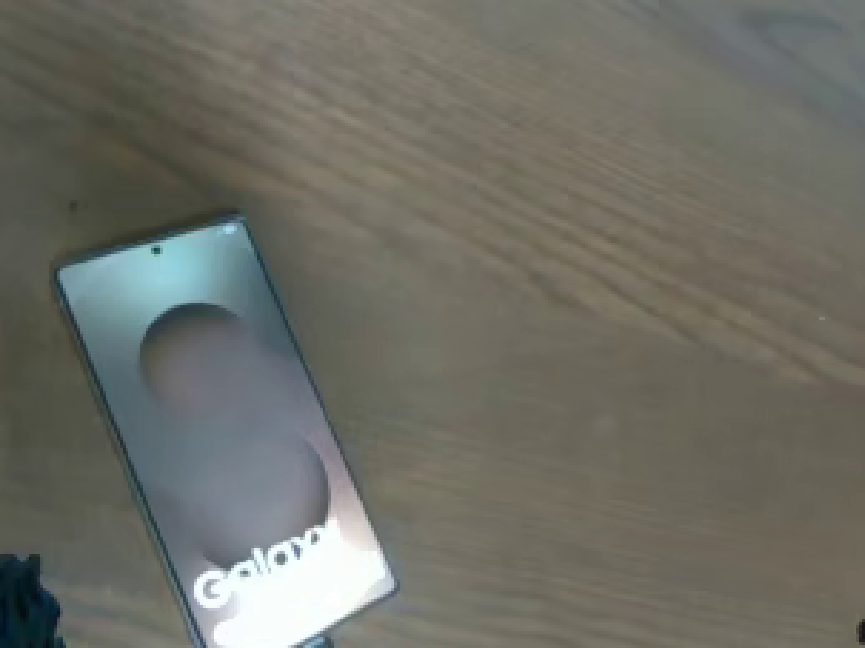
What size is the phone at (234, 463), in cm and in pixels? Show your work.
Real size ≈ 15.9 cm
Endpoints: (143, 242), (307, 640)
Size in pixels = √((307 − 143)² + (640 − 242)²) = 430 px
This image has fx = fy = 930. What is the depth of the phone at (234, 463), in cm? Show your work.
Distance from the camera = focal length × real size ÷ size in pixels = 930 × 15.9 ÷ 430 = 34.4 cm
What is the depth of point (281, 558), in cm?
34.0
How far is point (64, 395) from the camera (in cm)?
32.8
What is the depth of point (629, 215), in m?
0.50
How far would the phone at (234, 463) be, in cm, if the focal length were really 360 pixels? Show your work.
Distance from the camera = focal length × real size ÷ size in pixels = 360 × 15.9 ÷ 430 = 13.3 cm
